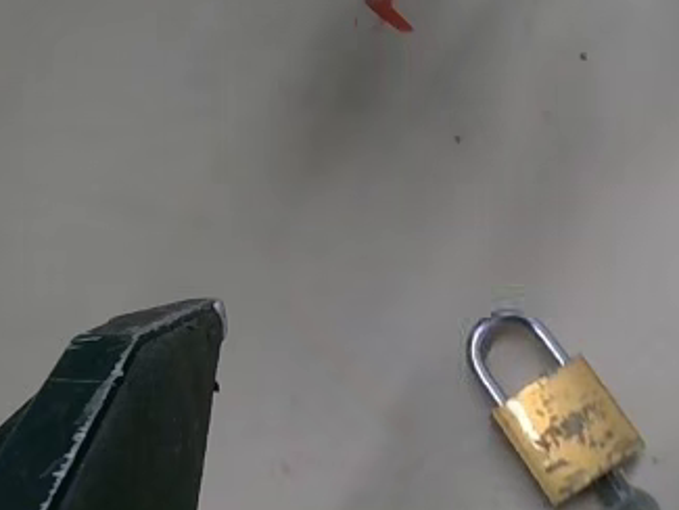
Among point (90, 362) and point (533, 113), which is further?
point (533, 113)

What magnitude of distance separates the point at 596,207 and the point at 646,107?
3.1 cm

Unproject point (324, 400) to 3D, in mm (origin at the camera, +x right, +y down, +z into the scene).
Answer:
(-3, 31, 178)

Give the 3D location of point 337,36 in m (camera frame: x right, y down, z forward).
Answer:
(0.000, -0.056, 0.215)

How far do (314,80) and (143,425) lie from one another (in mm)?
148

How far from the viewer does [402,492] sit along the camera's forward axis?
169 mm

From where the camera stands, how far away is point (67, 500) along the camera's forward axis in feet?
0.202

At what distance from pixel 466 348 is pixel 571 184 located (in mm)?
48

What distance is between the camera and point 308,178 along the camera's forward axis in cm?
20.0

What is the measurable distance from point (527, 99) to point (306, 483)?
4.21 inches

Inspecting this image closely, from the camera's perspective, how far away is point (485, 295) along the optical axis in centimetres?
18.4

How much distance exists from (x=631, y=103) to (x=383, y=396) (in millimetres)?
96

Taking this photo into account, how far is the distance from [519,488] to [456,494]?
0.52 inches

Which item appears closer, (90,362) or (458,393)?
(90,362)

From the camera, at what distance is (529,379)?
17.6 cm

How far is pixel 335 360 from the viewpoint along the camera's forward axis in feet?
0.595

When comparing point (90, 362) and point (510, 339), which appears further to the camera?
point (510, 339)

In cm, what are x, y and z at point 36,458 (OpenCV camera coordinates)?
(-2.3, 1.6, 6.5)

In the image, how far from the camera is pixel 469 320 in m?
0.182

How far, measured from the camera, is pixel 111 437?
69 millimetres

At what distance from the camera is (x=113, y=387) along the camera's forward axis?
2.83 inches
